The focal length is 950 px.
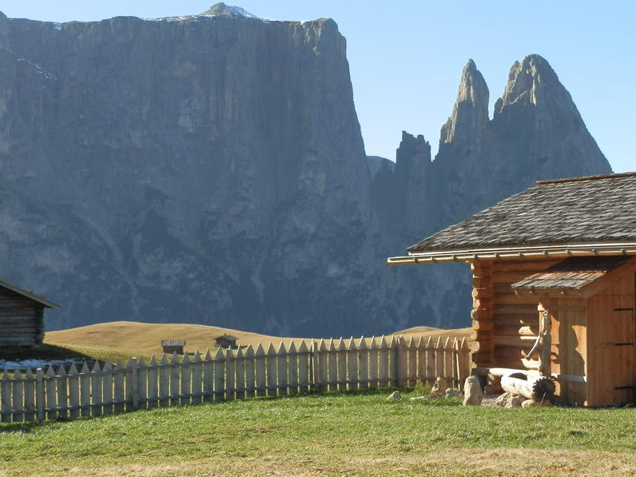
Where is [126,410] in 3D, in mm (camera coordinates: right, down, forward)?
(-3799, 3413, 18859)

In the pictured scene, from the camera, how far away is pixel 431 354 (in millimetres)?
22239

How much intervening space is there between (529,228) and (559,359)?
3.34m

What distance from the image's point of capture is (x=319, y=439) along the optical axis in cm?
1398

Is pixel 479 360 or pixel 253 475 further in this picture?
pixel 479 360

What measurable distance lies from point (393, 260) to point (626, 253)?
6.04 meters

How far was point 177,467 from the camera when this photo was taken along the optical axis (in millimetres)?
11821

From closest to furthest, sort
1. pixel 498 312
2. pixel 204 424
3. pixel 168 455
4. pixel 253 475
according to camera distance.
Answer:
pixel 253 475
pixel 168 455
pixel 204 424
pixel 498 312

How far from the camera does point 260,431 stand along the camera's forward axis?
1510cm

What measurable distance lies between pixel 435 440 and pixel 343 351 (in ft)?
28.9

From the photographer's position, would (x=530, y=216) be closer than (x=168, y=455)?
No

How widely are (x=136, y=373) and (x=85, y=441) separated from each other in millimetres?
4330

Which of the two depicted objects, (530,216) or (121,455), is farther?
(530,216)

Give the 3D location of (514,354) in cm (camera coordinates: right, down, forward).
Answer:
(424, 250, 2026)

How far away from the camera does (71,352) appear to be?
128 feet

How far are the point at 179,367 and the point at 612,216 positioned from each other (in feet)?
31.0

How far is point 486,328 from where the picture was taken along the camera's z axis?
67.7 feet

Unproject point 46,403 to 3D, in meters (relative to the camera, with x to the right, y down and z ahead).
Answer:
(-5.15, 3.14, 18.07)

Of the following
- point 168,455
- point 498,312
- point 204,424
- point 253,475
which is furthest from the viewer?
point 498,312

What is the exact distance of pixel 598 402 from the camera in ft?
57.1

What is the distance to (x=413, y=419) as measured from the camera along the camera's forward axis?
1570 cm

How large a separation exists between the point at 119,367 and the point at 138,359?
21.1 inches

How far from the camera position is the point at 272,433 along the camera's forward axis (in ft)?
48.9
